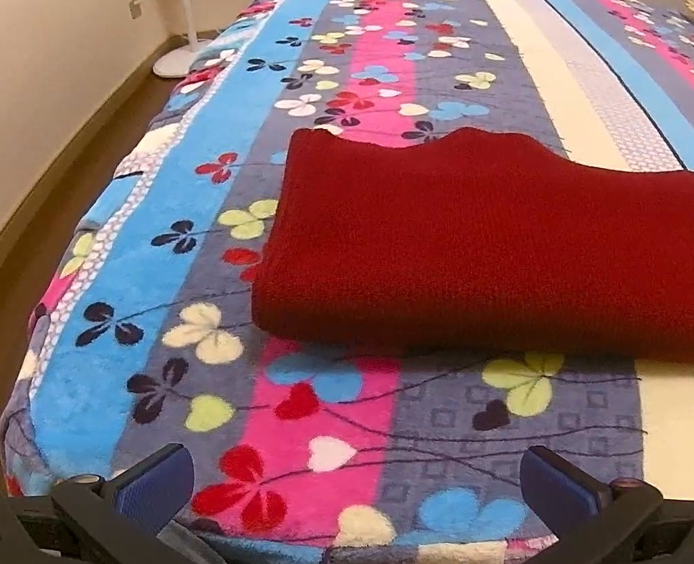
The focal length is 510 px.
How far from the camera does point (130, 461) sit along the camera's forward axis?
0.346m

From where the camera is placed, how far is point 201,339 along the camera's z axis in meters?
0.415

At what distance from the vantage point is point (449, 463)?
1.127 ft

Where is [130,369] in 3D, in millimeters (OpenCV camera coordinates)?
(-185, 71, 397)

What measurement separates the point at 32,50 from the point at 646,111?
1.654m

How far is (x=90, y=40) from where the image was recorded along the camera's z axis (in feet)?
5.089

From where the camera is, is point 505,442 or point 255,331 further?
point 255,331

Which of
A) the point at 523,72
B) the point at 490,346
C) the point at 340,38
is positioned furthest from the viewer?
the point at 340,38

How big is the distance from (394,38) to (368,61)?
0.144 meters

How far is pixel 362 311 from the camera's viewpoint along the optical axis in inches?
14.78

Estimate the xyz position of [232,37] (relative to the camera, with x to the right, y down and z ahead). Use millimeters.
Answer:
(-240, -519, 955)

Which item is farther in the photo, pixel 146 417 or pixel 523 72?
pixel 523 72

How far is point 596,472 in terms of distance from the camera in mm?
328

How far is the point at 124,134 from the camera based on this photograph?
1.656 metres

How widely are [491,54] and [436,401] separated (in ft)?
2.470

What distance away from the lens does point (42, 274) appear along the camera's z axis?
1185 mm

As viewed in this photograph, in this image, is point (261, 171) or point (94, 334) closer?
point (94, 334)

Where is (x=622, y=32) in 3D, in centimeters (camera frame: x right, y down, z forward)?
(72.3, -68.6, 107.9)

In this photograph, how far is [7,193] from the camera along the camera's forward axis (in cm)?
123.4

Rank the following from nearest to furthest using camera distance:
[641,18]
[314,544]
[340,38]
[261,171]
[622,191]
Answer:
[314,544]
[622,191]
[261,171]
[340,38]
[641,18]

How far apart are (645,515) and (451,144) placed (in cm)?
53.0

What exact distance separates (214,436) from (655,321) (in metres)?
0.373

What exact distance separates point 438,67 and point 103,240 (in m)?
0.617
